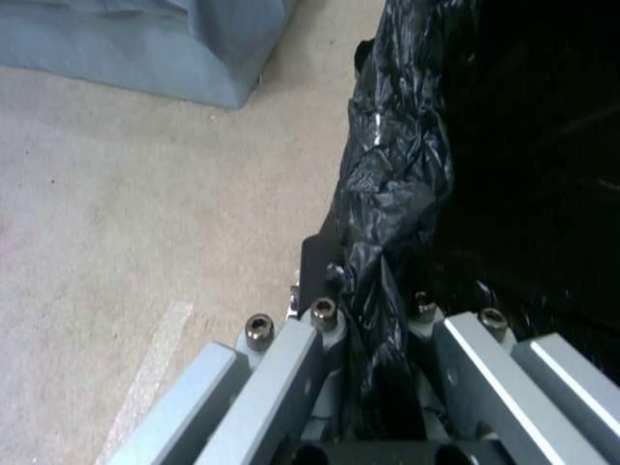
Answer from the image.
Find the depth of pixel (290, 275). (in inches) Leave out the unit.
19.6
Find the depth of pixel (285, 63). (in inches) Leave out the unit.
28.6
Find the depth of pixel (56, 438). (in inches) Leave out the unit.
18.0
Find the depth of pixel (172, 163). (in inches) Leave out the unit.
25.7
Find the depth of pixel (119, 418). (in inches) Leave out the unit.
17.8
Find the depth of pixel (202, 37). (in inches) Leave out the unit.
20.3
